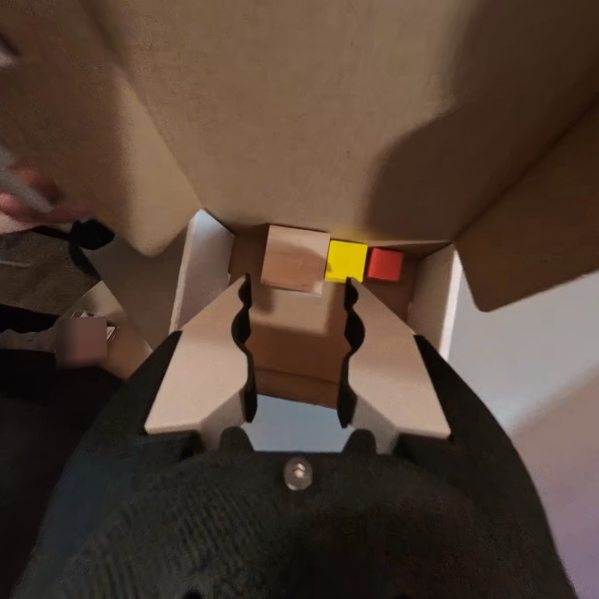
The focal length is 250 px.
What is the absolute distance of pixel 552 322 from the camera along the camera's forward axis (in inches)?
7.06

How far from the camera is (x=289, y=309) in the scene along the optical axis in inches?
7.78

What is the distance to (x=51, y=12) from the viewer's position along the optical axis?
6.4 centimetres

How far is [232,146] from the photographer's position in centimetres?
9.8

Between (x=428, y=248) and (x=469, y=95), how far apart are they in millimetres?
100

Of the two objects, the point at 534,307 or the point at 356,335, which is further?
the point at 534,307

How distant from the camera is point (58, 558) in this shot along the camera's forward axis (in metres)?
0.042

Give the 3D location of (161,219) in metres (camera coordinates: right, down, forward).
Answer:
(-0.069, -0.041, 0.127)

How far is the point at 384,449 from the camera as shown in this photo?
0.221 feet

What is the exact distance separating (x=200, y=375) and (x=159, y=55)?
0.091m

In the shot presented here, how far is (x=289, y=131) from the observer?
0.086 meters

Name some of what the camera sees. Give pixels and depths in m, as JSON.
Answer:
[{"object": "mailer box", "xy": [201, 291], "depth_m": 0.167}]

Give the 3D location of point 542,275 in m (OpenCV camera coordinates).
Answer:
(0.070, -0.007, 0.072)

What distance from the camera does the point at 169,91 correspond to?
8.0 cm

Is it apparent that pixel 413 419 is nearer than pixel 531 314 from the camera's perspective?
Yes

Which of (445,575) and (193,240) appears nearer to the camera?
(445,575)

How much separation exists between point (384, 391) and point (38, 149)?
0.122m

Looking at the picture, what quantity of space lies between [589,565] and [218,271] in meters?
0.326
